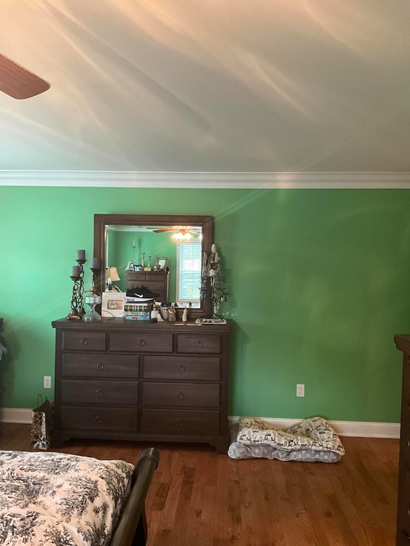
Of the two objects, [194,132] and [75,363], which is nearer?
[194,132]

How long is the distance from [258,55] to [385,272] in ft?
8.70

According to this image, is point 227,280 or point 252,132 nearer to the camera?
point 252,132

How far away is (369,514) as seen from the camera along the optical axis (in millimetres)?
2588

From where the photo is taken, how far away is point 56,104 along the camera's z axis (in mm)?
2264

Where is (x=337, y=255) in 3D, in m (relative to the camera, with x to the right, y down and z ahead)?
(1.22, -0.16, 3.79)

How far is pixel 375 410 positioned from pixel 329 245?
61.9 inches

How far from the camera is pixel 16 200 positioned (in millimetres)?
3941

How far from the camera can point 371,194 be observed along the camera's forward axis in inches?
148

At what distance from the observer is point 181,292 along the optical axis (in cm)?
382

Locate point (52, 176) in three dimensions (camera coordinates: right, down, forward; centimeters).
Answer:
(-144, -90, 388)

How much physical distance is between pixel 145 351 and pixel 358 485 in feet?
6.14

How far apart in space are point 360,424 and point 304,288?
134 cm

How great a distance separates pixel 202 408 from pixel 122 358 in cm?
79

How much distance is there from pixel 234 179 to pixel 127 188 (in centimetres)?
102

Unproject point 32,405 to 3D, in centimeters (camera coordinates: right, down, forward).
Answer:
(-164, 127, 394)

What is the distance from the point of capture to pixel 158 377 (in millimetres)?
3428

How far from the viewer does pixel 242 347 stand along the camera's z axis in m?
3.83

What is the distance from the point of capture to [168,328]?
11.1 feet

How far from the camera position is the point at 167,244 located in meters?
3.84
